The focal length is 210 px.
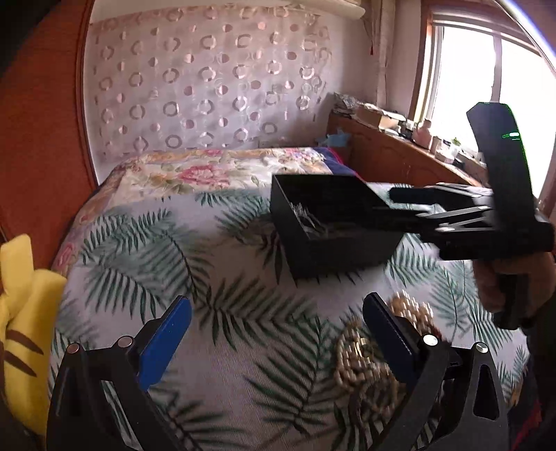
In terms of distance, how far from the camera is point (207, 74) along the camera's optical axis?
139.0cm

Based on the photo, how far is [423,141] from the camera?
1.274 meters

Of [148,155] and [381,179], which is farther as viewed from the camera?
[381,179]

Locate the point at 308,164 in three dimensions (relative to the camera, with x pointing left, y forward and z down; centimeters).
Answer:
(-18.7, 123.1, -43.3)

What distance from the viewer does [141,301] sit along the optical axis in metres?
0.167

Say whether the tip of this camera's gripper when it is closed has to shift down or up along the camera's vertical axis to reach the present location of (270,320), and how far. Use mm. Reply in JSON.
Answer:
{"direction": "down", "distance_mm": 38}

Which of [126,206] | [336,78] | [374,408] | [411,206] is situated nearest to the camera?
[374,408]

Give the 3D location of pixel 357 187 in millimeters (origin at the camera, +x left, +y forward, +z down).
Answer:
(-114, 287, -70)

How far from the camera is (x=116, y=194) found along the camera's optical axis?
28.44 inches

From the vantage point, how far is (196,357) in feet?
0.456

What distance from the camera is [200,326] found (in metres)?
0.161

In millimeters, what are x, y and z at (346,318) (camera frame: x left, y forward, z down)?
(-64, 180, 76)

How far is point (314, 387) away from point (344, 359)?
0.111 feet

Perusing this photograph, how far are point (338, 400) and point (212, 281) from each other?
156mm

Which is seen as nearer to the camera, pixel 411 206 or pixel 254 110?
pixel 411 206

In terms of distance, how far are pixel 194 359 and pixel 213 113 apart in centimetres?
201.4

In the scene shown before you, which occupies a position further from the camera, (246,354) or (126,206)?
(126,206)

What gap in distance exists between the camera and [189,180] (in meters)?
0.935

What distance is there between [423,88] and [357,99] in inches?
28.92

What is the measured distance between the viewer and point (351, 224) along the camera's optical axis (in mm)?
284

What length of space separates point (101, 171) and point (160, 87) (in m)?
0.996

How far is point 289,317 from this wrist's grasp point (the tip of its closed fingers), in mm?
61

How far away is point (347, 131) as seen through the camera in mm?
1806

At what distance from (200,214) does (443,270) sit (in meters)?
0.355

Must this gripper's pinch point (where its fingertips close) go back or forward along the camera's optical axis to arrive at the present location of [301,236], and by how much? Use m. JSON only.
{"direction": "forward", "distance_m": 0.057}

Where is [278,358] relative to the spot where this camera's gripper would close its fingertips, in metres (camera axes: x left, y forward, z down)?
(-0.001, 0.018, 0.061)

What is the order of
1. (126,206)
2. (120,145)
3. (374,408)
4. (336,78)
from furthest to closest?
(336,78), (120,145), (126,206), (374,408)
